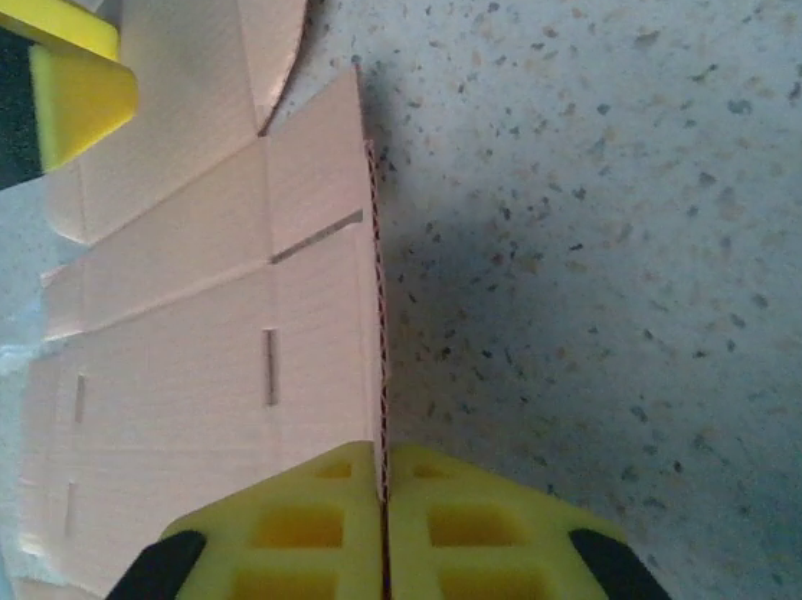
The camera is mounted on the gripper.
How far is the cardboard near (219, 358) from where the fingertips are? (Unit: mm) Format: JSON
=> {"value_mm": 99}
